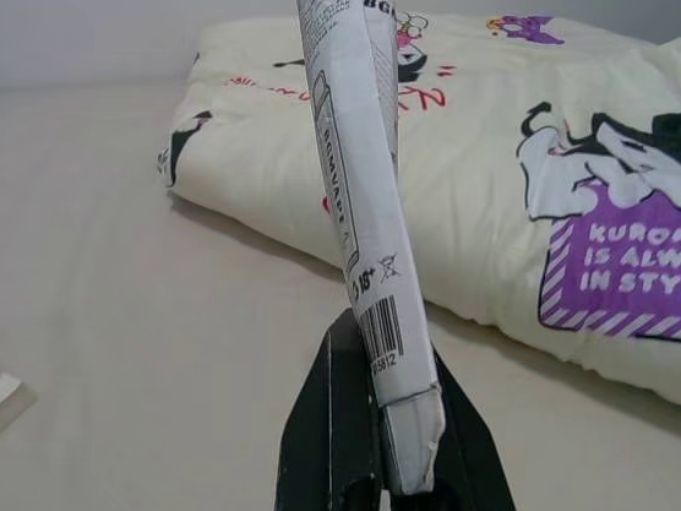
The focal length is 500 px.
Going straight from the upright white tube @ (359, 204) to the spot at (549, 38) covers 80 cm.
The distance between the lens and the upright white tube @ (359, 204) is 8 cm.
Checking the spot at (82, 178) against the spot at (76, 230), the farther from the camera turns out to be the spot at (82, 178).
Given the spot at (549, 38) and the spot at (97, 482), the farther one from the lens is the spot at (549, 38).
By my estimate, the spot at (457, 473) is 6 cm from the camera.
The real-world distance between the spot at (82, 178) and the spot at (97, 482) is approximately 40 cm.
